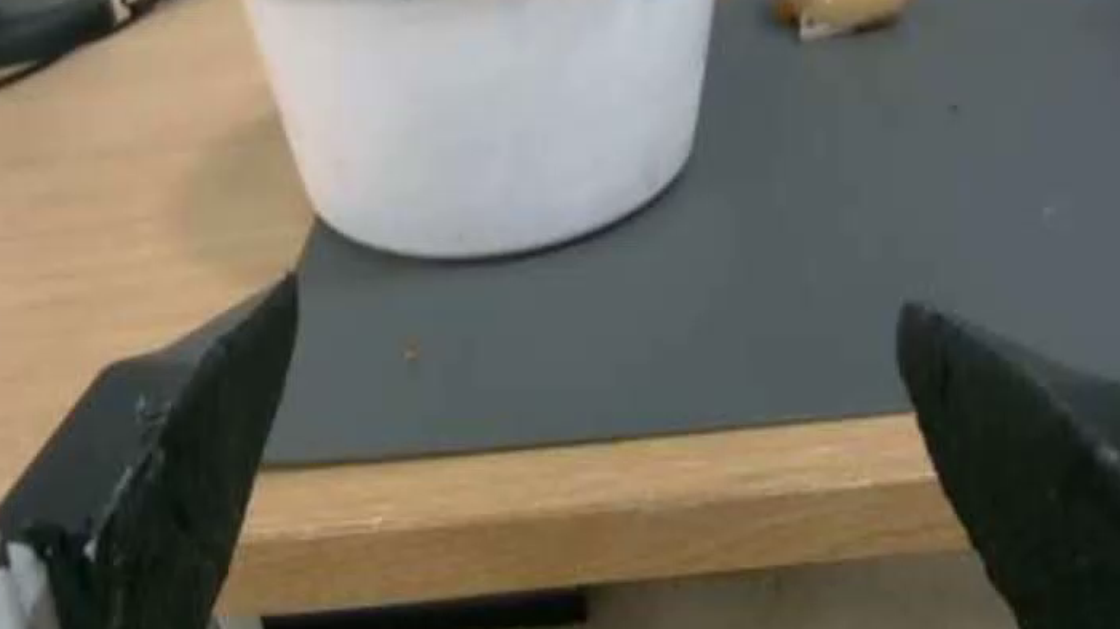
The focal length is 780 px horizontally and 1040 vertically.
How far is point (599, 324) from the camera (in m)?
0.27
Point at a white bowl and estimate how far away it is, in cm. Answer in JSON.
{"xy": [484, 29], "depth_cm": 25.3}
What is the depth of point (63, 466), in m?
0.08
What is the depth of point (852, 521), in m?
0.22
